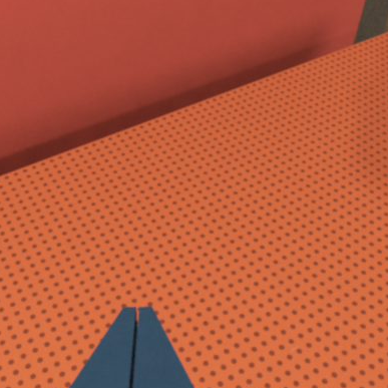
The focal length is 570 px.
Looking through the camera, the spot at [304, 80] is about 61 centimetres away.
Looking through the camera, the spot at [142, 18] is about 73 centimetres away.
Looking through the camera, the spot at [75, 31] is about 69 centimetres away.
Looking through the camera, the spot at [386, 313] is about 41 centimetres away.
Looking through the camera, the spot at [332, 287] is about 43 centimetres away.
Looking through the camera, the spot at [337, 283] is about 43 centimetres away.
